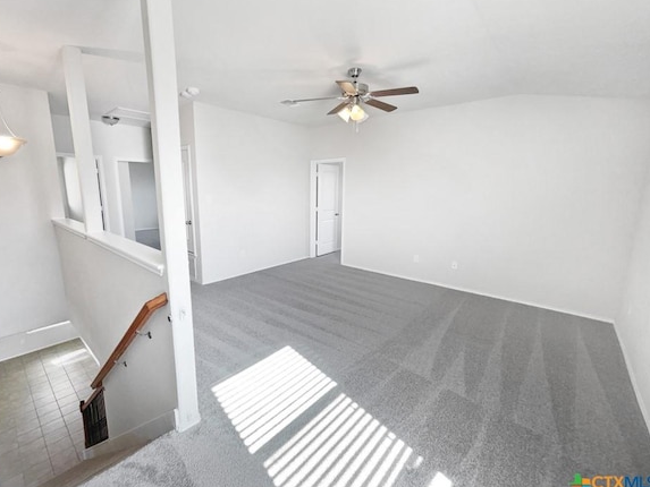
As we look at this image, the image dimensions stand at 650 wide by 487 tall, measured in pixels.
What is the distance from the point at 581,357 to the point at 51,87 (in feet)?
21.5

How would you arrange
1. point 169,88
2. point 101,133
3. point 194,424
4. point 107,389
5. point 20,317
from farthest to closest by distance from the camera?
point 101,133 → point 20,317 → point 107,389 → point 194,424 → point 169,88

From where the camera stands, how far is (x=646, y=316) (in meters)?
2.50

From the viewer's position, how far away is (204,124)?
4102 mm

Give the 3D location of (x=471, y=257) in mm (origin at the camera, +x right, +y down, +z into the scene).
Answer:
(2108, 198, 4311)

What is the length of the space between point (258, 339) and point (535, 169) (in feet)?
12.7

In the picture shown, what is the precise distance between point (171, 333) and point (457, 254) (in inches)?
157

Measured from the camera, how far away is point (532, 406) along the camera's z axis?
2.18m

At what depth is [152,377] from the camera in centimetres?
212

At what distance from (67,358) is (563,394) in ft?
18.2

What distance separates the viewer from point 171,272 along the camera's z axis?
1.65m

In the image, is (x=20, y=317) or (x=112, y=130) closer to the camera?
(x=20, y=317)

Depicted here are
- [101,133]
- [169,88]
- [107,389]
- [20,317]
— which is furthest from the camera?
[101,133]

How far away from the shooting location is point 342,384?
2.32 m

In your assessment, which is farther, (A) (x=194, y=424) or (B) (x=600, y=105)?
(B) (x=600, y=105)

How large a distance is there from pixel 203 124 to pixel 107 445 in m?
3.86

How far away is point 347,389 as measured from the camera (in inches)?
89.5

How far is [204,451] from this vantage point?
1.69 meters

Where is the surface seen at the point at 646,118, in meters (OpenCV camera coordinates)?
(3.24, -1.28, 3.07)

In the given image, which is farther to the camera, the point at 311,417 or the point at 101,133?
the point at 101,133

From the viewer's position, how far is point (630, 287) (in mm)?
3117

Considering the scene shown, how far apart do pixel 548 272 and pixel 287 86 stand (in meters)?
3.96

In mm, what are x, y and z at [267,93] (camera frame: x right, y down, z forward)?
(-758, -1938, 3604)
